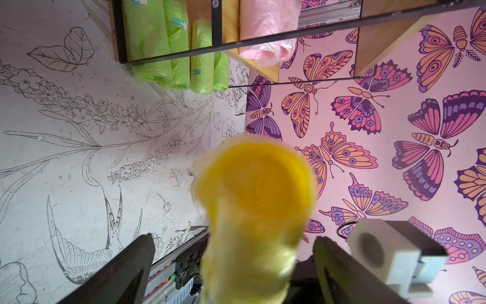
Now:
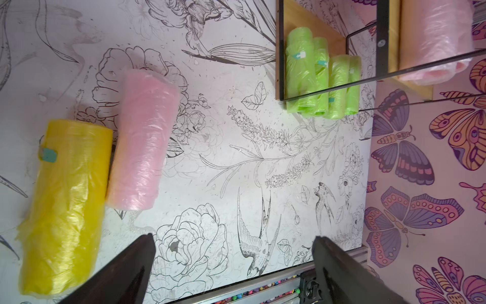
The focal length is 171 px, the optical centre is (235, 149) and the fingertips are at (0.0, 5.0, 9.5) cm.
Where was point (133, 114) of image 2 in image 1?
out of view
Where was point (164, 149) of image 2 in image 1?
out of view
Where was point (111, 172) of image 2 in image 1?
out of view
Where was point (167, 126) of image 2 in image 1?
out of view
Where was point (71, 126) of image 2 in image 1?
out of view
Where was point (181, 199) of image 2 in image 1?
out of view
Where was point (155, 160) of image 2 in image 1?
out of view
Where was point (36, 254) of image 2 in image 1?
out of view
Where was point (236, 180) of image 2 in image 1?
[36, 187]
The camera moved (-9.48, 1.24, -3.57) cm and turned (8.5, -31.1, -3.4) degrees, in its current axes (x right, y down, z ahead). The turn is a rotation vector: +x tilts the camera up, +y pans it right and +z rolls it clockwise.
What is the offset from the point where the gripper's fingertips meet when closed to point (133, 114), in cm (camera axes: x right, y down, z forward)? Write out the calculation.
In image 1: out of view, so can't triangulate
Estimated depth ≈ 17.5 cm
Right of the camera ≈ -10.4 cm
Down from the camera ≈ -3.3 cm
From the fingertips = (right, down, depth) - fingertips = (-10.4, -3.3, 17.5) - (0.0, 5.0, 9.5) = (-10.4, -8.3, 8.0) cm
Would the fingertips close on that exact spot? no
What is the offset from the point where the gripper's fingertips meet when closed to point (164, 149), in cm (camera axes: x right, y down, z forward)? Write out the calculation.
In image 1: out of view, so can't triangulate
Estimated depth ≈ 19.6 cm
Right of the camera = (x - centre x) * depth / focal length = (164 - 235) * 19.6 / 171 = -8.1 cm
Down from the camera = (y - centre y) * depth / focal length = (149 - 149) * 19.6 / 171 = 0.0 cm
From the fingertips = (right, down, depth) - fingertips = (-8.1, 0.0, 19.6) - (0.0, 5.0, 9.5) = (-8.1, -5.0, 10.1) cm
Would the fingertips close on that exact spot? no
